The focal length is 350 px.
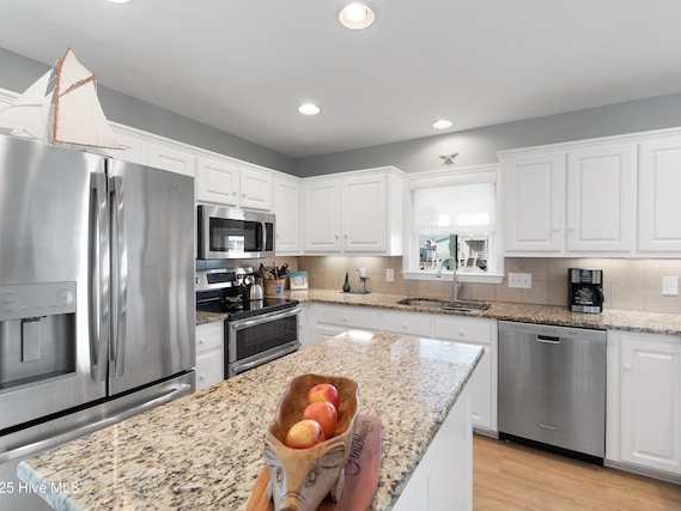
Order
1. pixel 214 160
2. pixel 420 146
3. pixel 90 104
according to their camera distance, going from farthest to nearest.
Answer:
pixel 420 146
pixel 214 160
pixel 90 104

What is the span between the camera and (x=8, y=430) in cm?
142

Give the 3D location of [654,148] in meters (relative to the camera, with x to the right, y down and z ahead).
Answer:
(2.11, -0.72, 2.27)

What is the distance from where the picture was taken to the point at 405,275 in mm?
3585

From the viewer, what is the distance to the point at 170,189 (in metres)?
1.95

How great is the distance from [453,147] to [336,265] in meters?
1.76

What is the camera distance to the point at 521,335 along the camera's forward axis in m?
2.43

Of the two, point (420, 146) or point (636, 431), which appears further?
point (420, 146)

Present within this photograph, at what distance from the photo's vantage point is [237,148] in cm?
358

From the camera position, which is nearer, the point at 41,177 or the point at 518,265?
the point at 41,177

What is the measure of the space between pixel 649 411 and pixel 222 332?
2.80 meters

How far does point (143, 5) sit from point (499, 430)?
3.36 m

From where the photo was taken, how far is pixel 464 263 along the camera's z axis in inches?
132

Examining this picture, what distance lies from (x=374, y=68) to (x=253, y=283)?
210 centimetres

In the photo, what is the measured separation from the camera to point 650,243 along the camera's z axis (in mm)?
2294

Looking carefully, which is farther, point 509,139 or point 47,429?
point 509,139

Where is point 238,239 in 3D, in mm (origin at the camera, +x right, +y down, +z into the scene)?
(-862, -132, 3015)

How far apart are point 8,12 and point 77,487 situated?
2235mm

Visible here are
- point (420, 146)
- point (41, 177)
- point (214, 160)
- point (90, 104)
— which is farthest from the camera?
point (420, 146)

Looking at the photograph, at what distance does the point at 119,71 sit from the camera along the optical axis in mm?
2285

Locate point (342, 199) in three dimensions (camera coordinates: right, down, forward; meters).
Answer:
(0.03, -0.58, 3.60)

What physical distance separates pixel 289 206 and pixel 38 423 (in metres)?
2.64

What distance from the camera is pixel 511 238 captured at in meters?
2.76
